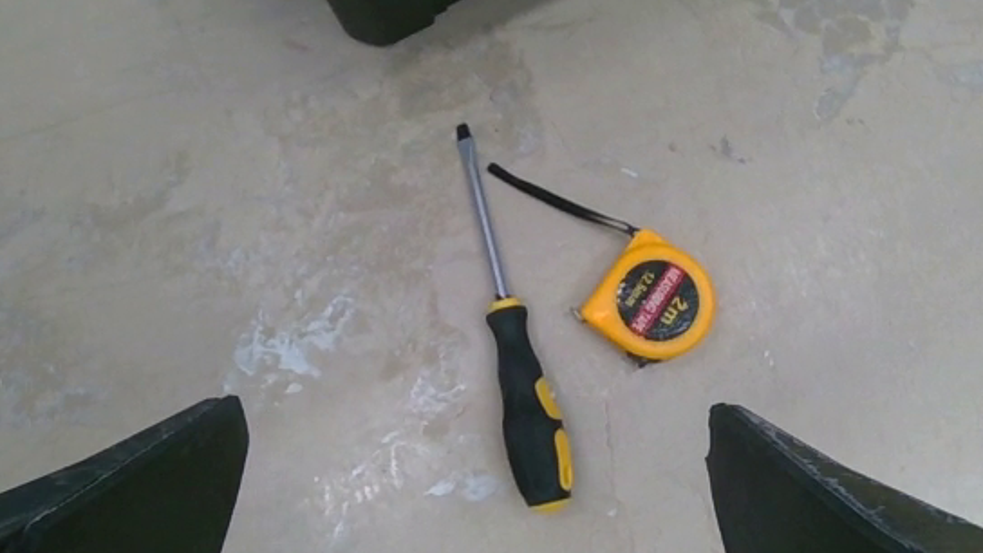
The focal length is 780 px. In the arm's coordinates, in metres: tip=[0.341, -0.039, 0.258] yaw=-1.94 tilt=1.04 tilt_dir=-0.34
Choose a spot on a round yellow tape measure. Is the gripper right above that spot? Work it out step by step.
Round yellow tape measure: at (647, 309)
Going straight down, the gripper lands at: (512, 436)
Gap right in the image ≈ 0.065 m
Gap up in the image ≈ 0.061 m
Image right, in the arm's axes = (cos(yaw), sin(yaw)) = (cos(-1.94), sin(-1.94)) = (-0.361, -0.933)
Image up, in the arm's axes = (-sin(yaw), cos(yaw)) = (0.933, -0.361)
Move = gap right × image right + gap up × image up = 0.065 × (-0.361, -0.933) + 0.061 × (0.933, -0.361) = (0.033, -0.083) m
Goal = tip + move = (0.341, -0.039) + (0.033, -0.083) = (0.374, -0.122) m
Length of the move = √(0.033² + (-0.083)²) = 0.089 m
Lined up (within 0.02 m)? 0.089 ≥ 0.02, so no
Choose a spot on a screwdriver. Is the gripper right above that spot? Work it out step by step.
Screwdriver: at (537, 445)
Going straight down, the gripper lands at: (512, 436)
Gap right in the image ≈ 0.012 m
Gap up in the image ≈ -0.004 m
Image right, in the arm's axes = (cos(yaw), sin(yaw)) = (cos(-1.94), sin(-1.94)) = (-0.361, -0.933)
Image up, in the arm's axes = (-sin(yaw), cos(yaw)) = (0.933, -0.361)
Move = gap right × image right + gap up × image up = 0.012 × (-0.361, -0.933) + (-0.004) × (0.933, -0.361) = (-0.008, -0.010) m
Goal = tip + move = (0.341, -0.039) + (-0.008, -0.010) = (0.333, -0.049) m
Length of the move = √((-0.008)² + (-0.010)²) = 0.013 m
Lined up (within 0.02 m)? 0.013 < 0.02, so yes
